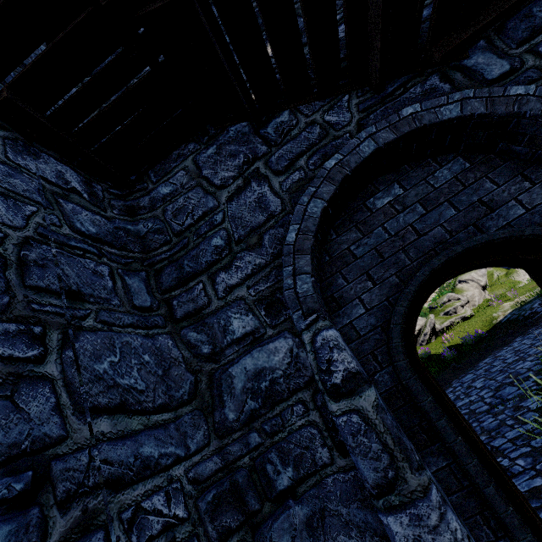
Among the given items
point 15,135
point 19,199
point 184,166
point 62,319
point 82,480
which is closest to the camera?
point 82,480

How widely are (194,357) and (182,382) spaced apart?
0.28 metres

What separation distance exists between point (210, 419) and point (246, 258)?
169cm

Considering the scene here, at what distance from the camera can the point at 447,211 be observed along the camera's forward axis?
304 cm

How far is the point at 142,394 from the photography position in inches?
89.7

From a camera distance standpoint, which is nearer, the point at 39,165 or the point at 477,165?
the point at 39,165

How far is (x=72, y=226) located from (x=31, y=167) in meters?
0.73

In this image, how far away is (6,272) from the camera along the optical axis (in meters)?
1.88

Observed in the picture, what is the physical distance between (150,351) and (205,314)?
69 centimetres

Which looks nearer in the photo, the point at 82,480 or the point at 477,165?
the point at 82,480

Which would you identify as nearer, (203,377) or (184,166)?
(203,377)

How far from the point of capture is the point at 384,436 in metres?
2.05

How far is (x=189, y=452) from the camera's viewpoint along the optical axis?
2338 millimetres

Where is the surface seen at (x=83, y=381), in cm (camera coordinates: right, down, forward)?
(-131, 77, 190)

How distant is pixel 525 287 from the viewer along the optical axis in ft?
59.8

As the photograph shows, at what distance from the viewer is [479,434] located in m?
5.65

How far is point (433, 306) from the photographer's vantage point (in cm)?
1934

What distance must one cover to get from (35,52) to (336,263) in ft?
18.4

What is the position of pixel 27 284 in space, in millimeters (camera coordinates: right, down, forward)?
(-1767, 95, 1967)

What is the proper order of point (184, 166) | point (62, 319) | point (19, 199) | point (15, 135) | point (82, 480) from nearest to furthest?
point (82, 480) → point (62, 319) → point (19, 199) → point (15, 135) → point (184, 166)

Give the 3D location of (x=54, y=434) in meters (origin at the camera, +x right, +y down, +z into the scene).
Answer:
(-1.25, 0.95, 1.56)

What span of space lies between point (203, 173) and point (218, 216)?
753 millimetres

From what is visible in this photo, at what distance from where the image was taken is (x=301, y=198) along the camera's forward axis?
301cm
